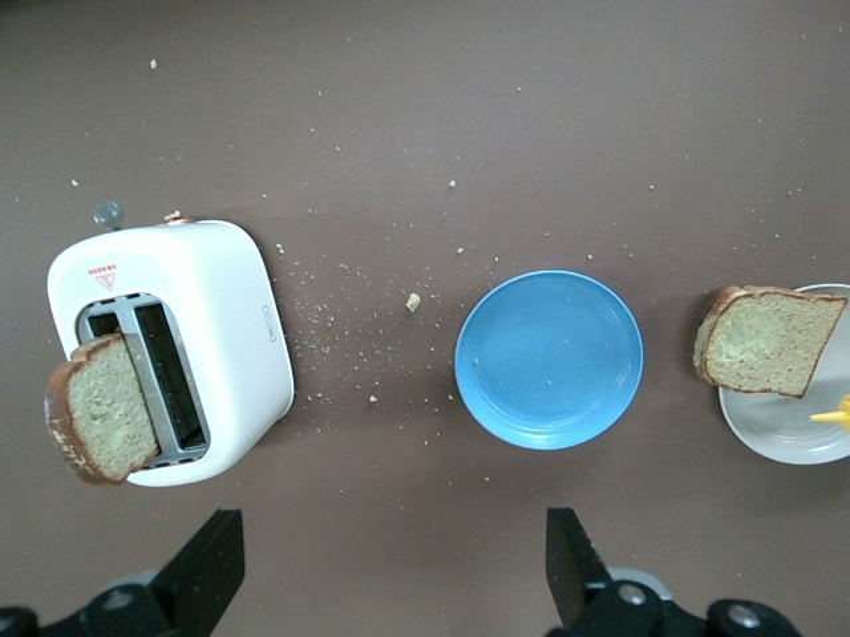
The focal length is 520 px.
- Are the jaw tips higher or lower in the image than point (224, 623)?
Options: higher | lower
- higher
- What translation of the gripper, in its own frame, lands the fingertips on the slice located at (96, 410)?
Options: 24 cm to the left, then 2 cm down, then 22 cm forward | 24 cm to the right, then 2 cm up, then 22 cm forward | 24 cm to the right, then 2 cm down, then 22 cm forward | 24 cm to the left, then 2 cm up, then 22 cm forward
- 24 cm to the left, then 2 cm down, then 22 cm forward
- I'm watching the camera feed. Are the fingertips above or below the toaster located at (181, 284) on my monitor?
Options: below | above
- below
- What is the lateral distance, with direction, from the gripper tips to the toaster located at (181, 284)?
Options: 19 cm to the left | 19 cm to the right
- 19 cm to the left
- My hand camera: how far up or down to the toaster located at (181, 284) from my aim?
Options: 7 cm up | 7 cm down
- 7 cm up
